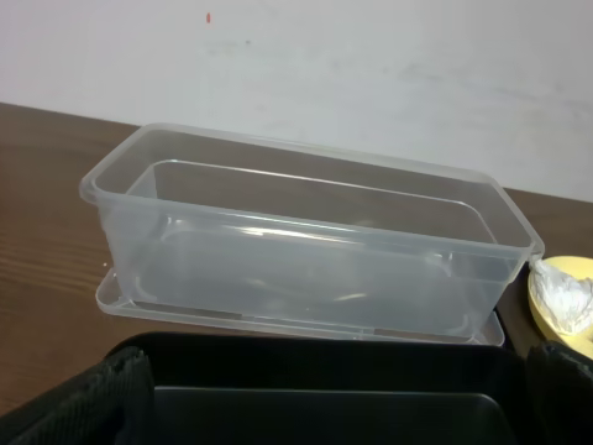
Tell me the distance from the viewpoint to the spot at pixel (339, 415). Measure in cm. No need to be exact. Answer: 26
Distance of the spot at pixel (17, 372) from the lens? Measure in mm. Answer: 269
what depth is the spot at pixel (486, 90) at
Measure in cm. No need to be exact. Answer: 52
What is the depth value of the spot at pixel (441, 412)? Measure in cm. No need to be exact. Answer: 26
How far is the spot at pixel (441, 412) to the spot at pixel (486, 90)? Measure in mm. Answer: 435
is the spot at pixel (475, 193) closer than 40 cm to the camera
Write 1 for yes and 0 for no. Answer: 1
